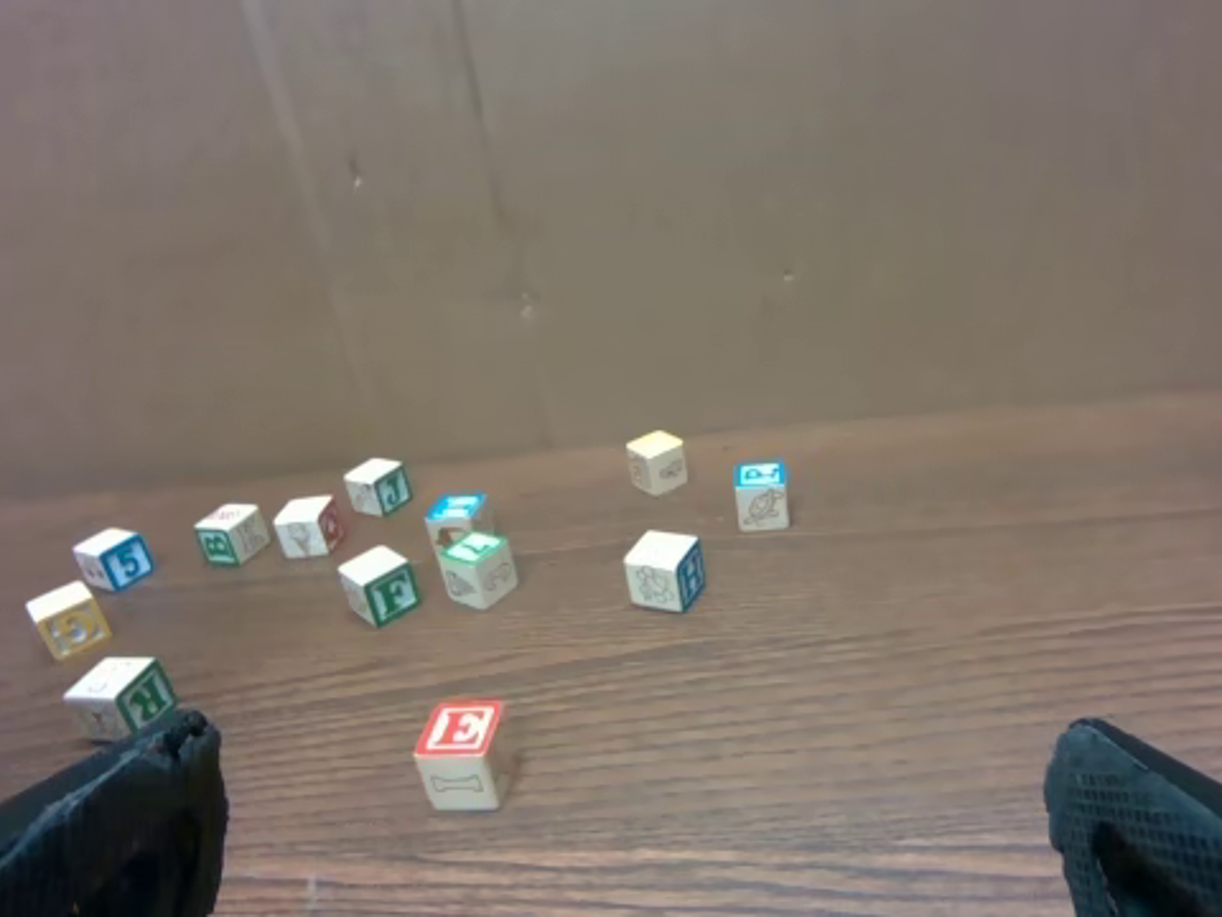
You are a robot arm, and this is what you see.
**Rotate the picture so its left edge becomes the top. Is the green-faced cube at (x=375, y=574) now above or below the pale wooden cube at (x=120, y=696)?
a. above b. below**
b

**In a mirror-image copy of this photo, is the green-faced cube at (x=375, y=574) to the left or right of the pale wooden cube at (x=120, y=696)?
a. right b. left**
b

